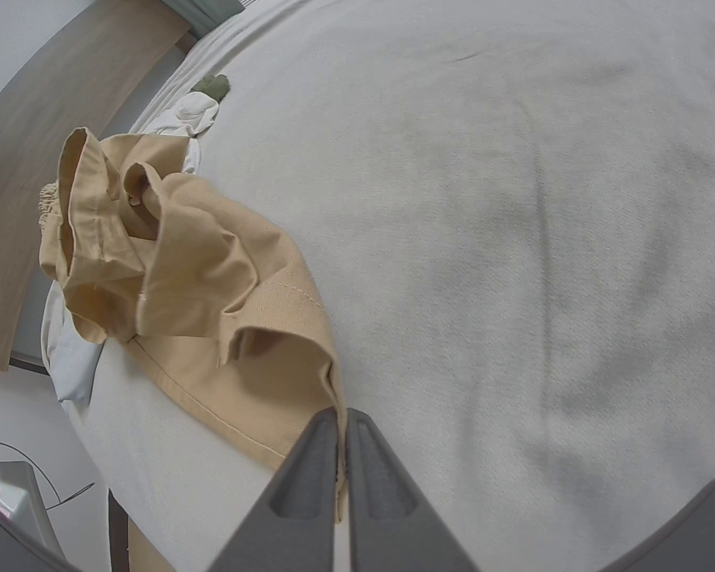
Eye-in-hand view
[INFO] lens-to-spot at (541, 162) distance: 12 centimetres.
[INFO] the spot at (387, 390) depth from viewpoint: 13 centimetres.
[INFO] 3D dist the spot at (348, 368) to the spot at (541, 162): 15 centimetres.
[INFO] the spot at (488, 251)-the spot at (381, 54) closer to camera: The spot at (488, 251).
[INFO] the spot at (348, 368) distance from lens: 14 centimetres.
